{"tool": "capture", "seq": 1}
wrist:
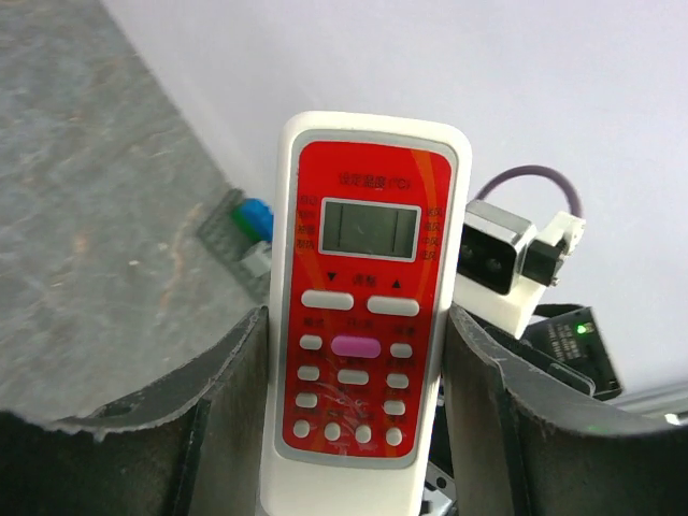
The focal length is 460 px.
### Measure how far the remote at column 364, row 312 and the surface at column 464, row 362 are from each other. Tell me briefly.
Looks like 3.2 cm.

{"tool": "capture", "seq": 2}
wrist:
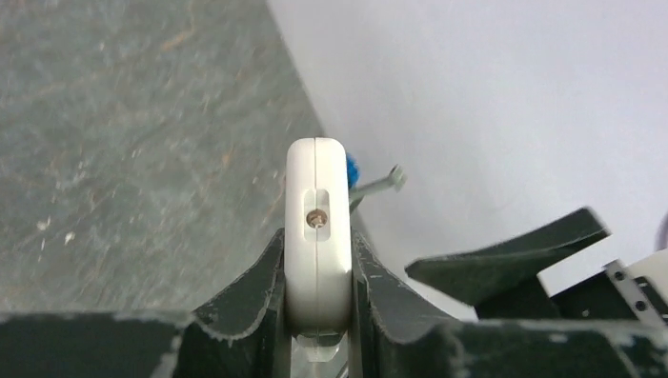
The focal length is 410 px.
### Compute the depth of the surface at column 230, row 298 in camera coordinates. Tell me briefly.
9.0 cm, roughly.

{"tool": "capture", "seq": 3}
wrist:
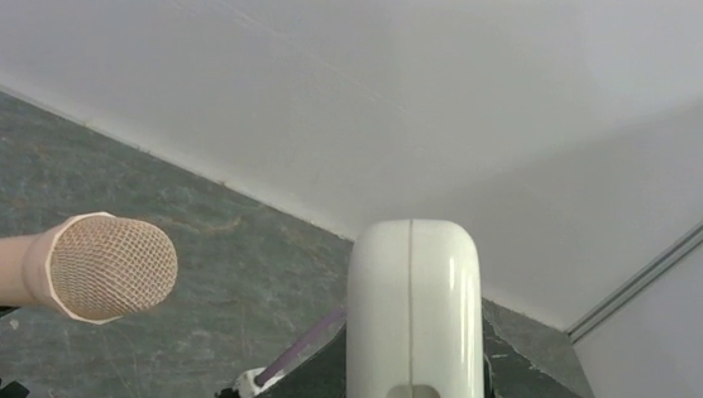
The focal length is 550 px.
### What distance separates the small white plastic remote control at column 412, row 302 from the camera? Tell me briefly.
Its depth is about 6.5 cm.

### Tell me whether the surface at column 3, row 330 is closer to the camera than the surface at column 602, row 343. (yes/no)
yes

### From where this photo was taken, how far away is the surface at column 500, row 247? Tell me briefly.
100.9 cm.

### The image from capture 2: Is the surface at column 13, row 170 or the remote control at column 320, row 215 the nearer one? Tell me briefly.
The remote control at column 320, row 215 is nearer the lens.

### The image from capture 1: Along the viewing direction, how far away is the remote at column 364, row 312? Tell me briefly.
Looks like 13.5 cm.

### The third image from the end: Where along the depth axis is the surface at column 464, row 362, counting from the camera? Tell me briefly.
The surface at column 464, row 362 sits about 11.8 cm away.

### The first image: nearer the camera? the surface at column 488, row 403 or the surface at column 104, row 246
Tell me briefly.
Closer: the surface at column 488, row 403

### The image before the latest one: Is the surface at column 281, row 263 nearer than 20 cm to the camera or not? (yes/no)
yes

